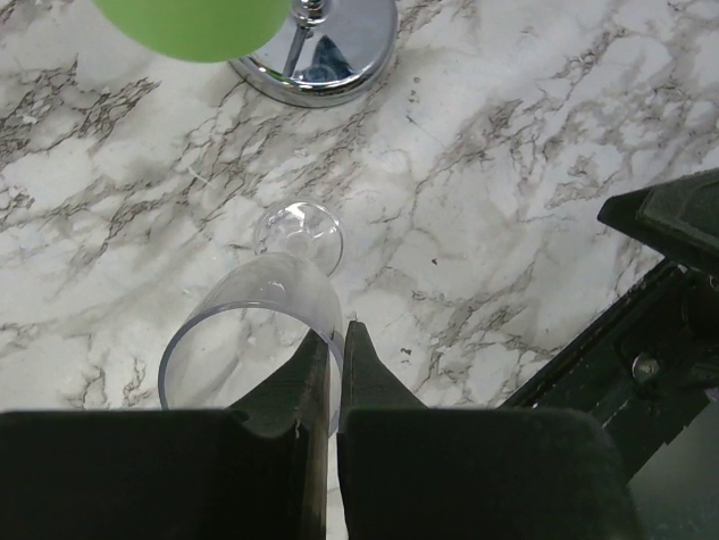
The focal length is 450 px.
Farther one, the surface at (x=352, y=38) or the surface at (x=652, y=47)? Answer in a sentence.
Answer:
The more distant is the surface at (x=652, y=47).
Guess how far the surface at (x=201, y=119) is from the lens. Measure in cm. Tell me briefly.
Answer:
Somewhere near 34.2 cm.
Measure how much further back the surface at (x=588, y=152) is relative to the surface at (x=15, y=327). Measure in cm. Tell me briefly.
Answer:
By about 11.1 cm.
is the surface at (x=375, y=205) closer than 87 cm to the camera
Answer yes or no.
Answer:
yes
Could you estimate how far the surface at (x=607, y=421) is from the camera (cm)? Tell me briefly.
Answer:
Roughly 40.9 cm from the viewpoint.
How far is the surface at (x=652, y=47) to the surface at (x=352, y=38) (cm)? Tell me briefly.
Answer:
Roughly 31.3 cm.
